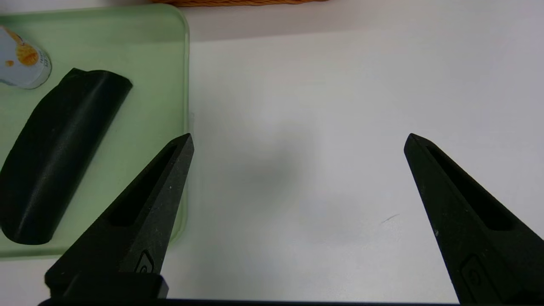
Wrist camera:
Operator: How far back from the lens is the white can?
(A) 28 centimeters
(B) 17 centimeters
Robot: A
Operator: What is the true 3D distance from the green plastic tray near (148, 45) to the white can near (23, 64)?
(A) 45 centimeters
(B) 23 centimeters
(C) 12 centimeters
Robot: C
